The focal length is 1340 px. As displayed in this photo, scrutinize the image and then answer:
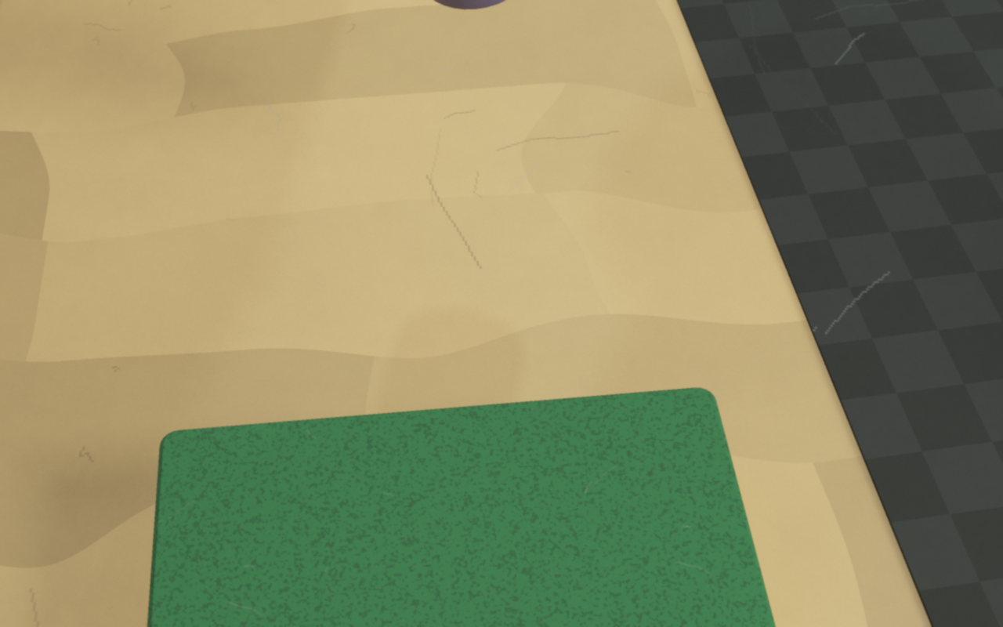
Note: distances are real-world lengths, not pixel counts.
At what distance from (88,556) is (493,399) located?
97mm

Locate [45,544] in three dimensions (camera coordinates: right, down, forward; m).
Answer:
(-0.099, 0.050, 0.290)

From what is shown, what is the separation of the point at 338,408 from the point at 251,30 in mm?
147

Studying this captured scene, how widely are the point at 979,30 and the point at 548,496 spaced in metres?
0.233

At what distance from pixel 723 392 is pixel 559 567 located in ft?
0.277

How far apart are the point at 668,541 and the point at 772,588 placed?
0.042 metres

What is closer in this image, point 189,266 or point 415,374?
point 415,374

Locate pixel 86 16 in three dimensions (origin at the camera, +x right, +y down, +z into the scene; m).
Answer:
(-0.127, -0.091, 0.410)

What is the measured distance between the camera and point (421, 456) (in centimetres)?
26.7

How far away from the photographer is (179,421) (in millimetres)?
312

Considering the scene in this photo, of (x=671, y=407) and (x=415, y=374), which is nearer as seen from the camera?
(x=671, y=407)

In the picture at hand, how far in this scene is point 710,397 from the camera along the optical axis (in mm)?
277

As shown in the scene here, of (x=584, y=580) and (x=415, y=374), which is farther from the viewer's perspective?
(x=415, y=374)

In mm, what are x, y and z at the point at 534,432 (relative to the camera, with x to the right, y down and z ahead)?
(7, 24, 271)

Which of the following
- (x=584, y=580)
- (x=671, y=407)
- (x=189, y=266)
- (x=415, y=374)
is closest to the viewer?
(x=584, y=580)

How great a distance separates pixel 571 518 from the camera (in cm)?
25.8

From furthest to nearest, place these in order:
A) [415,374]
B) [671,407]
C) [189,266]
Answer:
1. [189,266]
2. [415,374]
3. [671,407]

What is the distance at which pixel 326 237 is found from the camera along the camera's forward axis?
13.78 inches

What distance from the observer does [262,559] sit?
251 millimetres

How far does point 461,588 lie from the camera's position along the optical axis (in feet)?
0.813

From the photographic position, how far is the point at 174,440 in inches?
10.58

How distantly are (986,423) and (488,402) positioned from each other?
0.380 feet

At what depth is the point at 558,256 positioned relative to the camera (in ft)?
1.136
